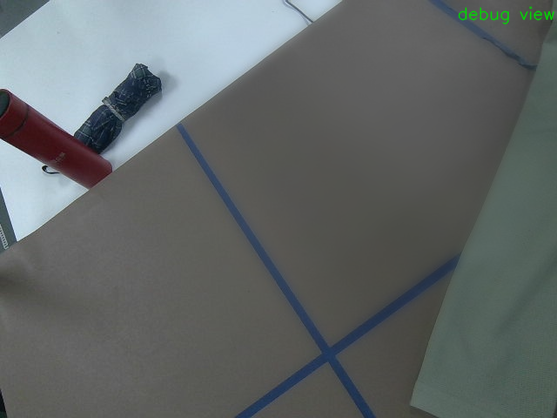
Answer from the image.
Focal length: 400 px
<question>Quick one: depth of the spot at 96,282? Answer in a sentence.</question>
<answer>It's roughly 56.3 cm from the lens.</answer>
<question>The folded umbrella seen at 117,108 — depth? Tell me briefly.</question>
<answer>Depth: 78.8 cm.</answer>
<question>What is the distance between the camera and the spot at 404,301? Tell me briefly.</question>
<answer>Around 44.3 cm.</answer>
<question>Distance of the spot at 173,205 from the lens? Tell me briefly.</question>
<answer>About 57.2 cm.</answer>
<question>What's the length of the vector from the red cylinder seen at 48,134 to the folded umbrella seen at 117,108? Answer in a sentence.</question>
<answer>I get 16.7 cm.</answer>
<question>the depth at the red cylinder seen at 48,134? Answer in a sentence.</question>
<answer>Its depth is about 65.1 cm.</answer>
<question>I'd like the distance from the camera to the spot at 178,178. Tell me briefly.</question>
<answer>Close to 58.6 cm.</answer>
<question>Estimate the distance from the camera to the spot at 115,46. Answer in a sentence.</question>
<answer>I'd say 89.1 cm.</answer>
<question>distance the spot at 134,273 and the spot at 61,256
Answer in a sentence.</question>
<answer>They're about 13.3 cm apart.</answer>
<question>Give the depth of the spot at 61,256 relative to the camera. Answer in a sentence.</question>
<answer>It's roughly 59.6 cm from the lens.</answer>
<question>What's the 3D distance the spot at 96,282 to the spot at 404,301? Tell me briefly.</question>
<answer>About 40.9 cm apart.</answer>
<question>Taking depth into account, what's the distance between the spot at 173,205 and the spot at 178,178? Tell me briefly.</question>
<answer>Best guess: 4.2 cm.</answer>
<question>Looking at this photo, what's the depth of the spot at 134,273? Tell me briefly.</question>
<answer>55.0 cm or so.</answer>
